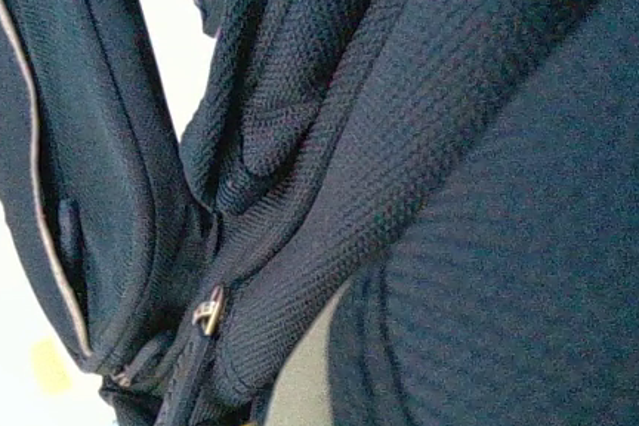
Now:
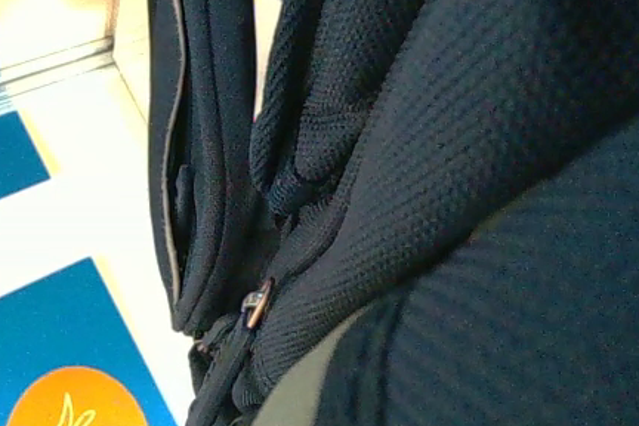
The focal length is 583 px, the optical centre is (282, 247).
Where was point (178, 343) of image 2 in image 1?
out of view
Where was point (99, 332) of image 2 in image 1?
out of view
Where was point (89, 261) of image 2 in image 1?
out of view
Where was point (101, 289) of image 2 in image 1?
out of view
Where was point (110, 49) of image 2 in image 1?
out of view
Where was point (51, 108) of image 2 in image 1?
out of view
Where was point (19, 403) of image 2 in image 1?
out of view
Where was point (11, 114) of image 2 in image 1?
out of view
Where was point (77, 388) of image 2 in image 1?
out of view
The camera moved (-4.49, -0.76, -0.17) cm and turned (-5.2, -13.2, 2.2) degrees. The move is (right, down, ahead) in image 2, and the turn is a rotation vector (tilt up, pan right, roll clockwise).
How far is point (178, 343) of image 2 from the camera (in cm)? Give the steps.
Same point in image 1: out of view, so can't triangulate
Depth ≈ 73.4 cm
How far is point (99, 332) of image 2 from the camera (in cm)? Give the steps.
Same point in image 1: out of view, so can't triangulate
Depth ≈ 70.5 cm
